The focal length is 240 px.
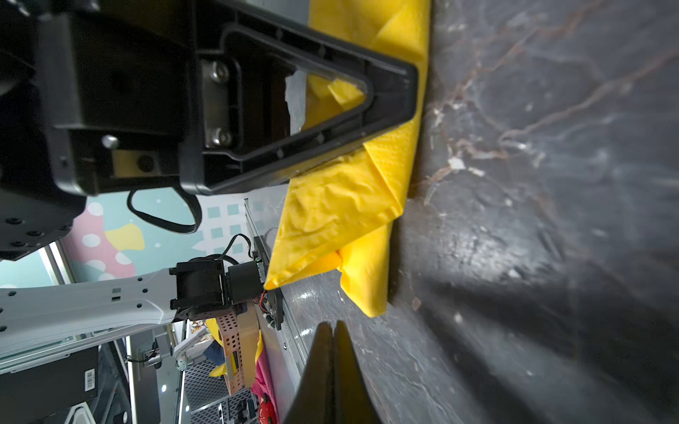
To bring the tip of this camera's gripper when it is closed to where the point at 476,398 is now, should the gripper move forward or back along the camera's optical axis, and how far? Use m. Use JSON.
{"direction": "back", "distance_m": 0.019}

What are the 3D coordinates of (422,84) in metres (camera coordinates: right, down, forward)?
(0.028, -0.035, 0.074)

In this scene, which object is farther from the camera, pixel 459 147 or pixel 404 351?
pixel 404 351

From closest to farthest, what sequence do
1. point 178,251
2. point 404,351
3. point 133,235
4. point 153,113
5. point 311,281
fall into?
point 153,113 < point 404,351 < point 311,281 < point 133,235 < point 178,251

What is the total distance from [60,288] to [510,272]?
443 millimetres

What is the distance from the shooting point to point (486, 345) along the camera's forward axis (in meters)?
0.070

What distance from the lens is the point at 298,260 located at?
3.64 inches

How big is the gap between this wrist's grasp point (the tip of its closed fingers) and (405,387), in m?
0.047

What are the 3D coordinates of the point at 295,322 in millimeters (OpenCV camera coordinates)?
(-49, 142, 303)

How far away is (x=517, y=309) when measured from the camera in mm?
61

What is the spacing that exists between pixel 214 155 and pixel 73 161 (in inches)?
1.46

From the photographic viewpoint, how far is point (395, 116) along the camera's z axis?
0.239 feet

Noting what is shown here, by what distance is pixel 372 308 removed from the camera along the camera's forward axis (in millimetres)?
101

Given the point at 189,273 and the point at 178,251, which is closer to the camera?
the point at 189,273

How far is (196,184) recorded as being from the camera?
0.288 ft

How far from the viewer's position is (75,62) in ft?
0.207

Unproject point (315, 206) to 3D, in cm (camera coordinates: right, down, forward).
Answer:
(-0.7, 0.1, 9.3)

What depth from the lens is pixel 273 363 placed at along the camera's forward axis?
533 millimetres

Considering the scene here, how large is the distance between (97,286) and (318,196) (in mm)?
376

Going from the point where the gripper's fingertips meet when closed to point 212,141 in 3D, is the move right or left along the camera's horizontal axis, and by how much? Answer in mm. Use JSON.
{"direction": "left", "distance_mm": 43}

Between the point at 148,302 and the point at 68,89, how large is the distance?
34.3 cm

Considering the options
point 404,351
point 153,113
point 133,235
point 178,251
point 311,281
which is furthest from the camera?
point 178,251

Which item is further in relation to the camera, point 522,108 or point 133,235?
point 133,235

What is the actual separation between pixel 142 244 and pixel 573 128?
0.795 meters

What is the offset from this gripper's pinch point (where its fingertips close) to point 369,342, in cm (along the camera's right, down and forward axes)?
(2.1, 2.3, 3.9)

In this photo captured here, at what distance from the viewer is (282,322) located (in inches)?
14.48

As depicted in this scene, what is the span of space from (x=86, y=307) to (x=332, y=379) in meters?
0.372
